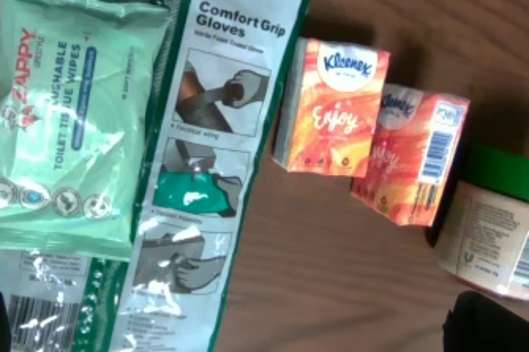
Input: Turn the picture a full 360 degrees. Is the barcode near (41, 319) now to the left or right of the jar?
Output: left
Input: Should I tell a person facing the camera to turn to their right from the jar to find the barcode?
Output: yes
